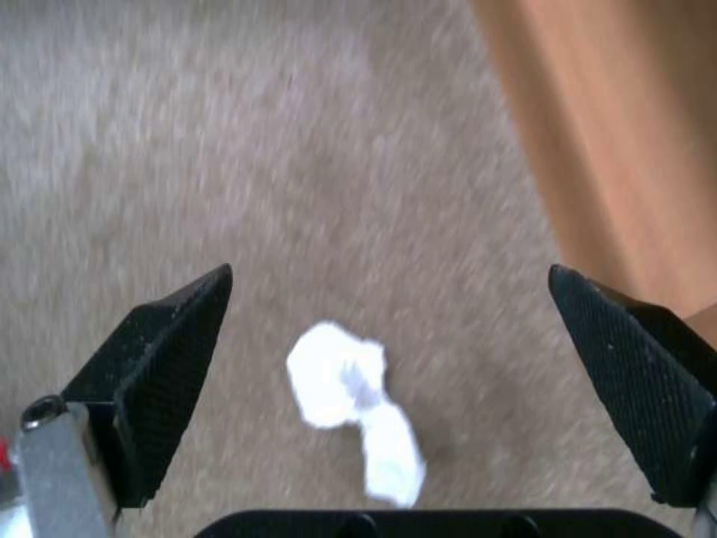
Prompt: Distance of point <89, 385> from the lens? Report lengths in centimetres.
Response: 7.1 centimetres

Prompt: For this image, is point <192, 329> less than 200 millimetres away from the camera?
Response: yes

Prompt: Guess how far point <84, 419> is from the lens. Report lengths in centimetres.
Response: 6.5 centimetres

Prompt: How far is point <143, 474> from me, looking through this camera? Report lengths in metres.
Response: 0.075 metres

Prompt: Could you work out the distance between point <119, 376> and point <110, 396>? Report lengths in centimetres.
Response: 0.4 centimetres

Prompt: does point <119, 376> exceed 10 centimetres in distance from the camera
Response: no

